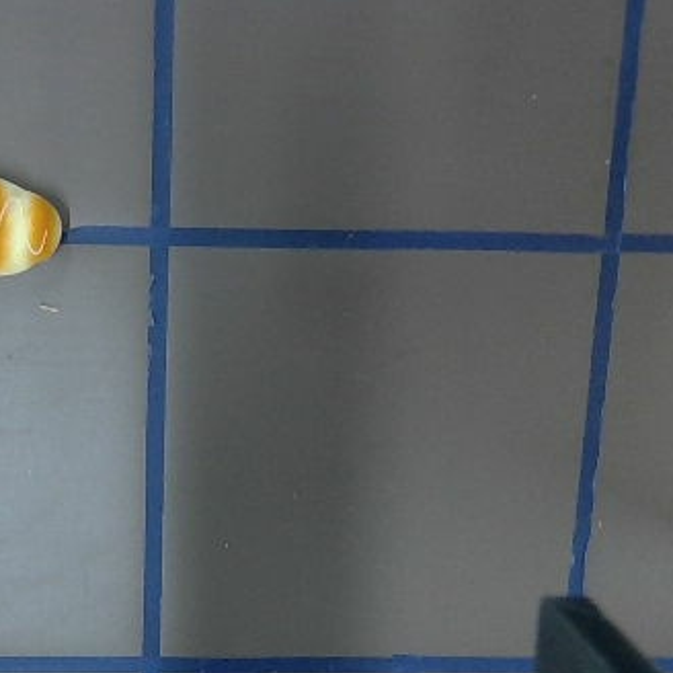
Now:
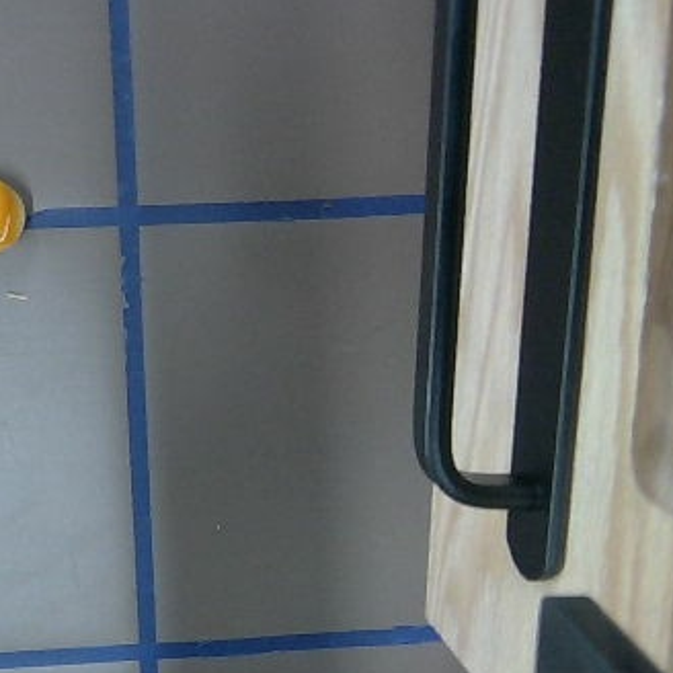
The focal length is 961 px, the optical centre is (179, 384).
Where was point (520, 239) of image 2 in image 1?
moved
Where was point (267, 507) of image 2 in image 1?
[279, 529]
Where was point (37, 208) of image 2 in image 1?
[74, 224]
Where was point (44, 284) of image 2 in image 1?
[76, 298]
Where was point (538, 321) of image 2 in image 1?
moved
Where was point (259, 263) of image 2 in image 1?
[283, 290]
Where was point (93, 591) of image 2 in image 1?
[104, 602]
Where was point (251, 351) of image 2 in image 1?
[271, 375]
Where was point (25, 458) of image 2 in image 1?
[47, 466]
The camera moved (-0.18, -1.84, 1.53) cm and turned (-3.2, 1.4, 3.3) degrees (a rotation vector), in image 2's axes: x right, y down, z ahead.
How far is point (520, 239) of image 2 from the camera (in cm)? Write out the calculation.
In image 1: it moved, so can't triangulate
Estimated depth ≈ 28.7 cm
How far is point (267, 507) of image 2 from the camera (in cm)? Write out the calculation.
In image 1: (279, 529)
Lens distortion: small
Corrected for the turn = (279, 529) rotated by (3.2, -1.4, -3.3) degrees = (261, 469)
Parallax in y = 469 − 507 = -38 px
Pixels from centre = 469 − 384 = 85 px
Depth = (focal length × move down − pixels from centre × move ahead) / parallax = (961 × (-1.84) − 85 × 1.53) / (-38) = (-1768.24 − 130.05) / (-38) = -1898.29 / (-38) = 50.0 cm
